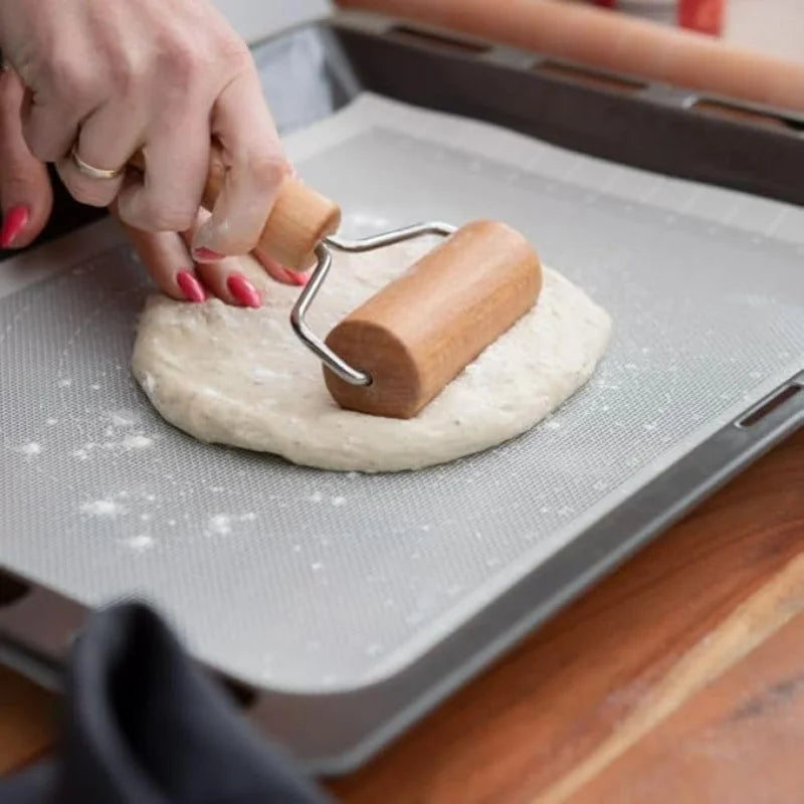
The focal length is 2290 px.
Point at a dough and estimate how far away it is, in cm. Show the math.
Location: (297, 406)
Edge pixels: (137, 378), (591, 370)
Span in the image = √((591 − 137)² + (378 − 370)²) = 454 px
True span ≈ 17.8 cm
Distance from the camera = focal length × true span ÷ span in the image = 2290 × 17.8 ÷ 454 = 89.8 cm
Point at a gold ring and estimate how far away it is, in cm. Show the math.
Location: (91, 168)
Edge pixels: (70, 157), (116, 178)
Span in the image = √((116 − 70)² + (178 − 157)²) = 51 px
True span ≈ 1.9 cm
Distance from the camera = focal length × true span ÷ span in the image = 2290 × 1.9 ÷ 51 = 85.3 cm
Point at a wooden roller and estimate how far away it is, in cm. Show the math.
Location: (410, 306)
Edge pixels: (133, 164), (497, 336)
Span in the image = √((497 − 133)² + (336 − 164)²) = 403 px
True span ≈ 15.5 cm
Distance from the camera = focal length × true span ÷ span in the image = 2290 × 15.5 ÷ 403 = 88.1 cm
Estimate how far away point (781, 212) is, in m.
1.04
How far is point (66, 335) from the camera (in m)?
0.96
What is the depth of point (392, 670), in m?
0.75
